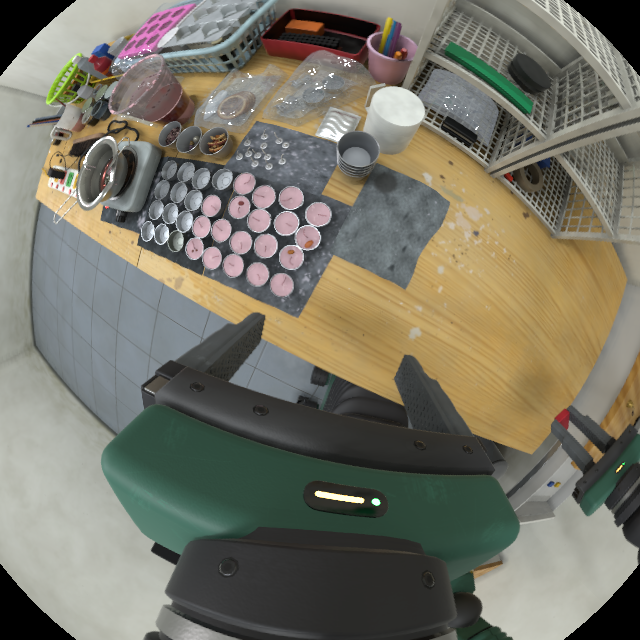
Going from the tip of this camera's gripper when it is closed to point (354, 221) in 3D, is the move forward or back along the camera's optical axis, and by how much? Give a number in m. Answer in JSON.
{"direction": "forward", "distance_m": 0.170}

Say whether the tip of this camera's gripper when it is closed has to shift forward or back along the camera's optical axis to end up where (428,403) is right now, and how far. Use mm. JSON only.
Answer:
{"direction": "back", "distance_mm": 63}

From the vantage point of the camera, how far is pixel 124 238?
0.39m

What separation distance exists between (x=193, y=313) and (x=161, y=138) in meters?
1.06

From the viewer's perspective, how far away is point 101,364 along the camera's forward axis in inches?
56.36

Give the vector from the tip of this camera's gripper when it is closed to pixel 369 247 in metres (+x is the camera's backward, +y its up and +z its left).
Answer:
(-0.181, 0.136, -0.068)

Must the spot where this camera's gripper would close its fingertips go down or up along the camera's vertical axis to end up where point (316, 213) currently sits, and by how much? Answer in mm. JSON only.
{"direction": "up", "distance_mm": 184}

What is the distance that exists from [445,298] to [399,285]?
8.9 centimetres

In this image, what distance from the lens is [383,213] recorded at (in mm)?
348

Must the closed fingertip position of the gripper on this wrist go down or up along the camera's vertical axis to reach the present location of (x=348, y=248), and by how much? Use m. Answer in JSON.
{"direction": "up", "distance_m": 0.134}

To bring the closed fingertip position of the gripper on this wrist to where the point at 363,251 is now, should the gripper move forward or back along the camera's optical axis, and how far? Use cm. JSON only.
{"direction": "forward", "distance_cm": 18.3}

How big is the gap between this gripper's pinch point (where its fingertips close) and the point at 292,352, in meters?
0.25

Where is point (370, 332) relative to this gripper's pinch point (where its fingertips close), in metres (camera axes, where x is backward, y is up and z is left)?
(-0.220, 0.001, -0.076)

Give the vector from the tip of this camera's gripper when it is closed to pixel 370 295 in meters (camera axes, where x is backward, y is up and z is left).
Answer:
(-0.203, 0.062, -0.073)

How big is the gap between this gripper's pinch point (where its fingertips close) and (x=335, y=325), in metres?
0.22

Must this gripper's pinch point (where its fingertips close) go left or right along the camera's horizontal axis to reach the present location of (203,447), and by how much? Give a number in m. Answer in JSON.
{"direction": "left", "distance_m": 0.036}

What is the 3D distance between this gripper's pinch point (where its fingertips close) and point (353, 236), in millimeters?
238

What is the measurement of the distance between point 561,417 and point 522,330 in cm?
22.2

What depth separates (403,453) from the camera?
60 millimetres

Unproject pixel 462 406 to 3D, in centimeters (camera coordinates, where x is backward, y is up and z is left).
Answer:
(-43.5, -18.5, -30.5)
